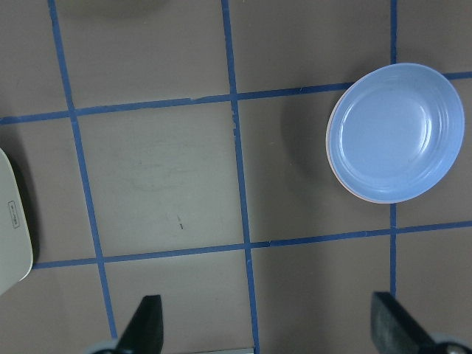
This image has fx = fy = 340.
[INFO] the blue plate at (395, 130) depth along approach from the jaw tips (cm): 38
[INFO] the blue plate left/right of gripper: right
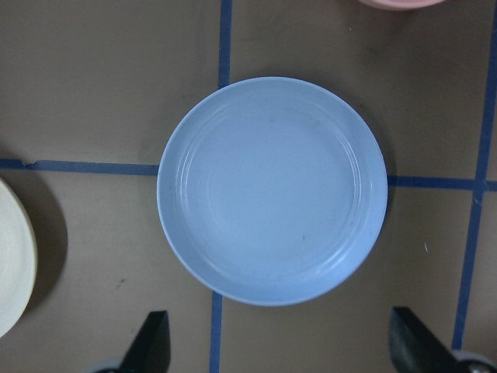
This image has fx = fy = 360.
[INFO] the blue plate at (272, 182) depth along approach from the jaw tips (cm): 18
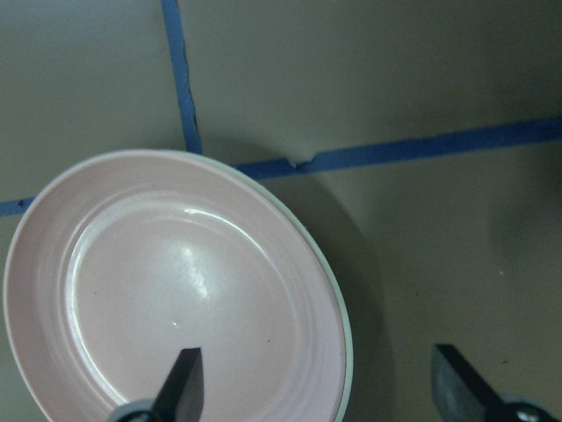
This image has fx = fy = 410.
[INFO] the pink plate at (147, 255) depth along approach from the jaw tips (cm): 9
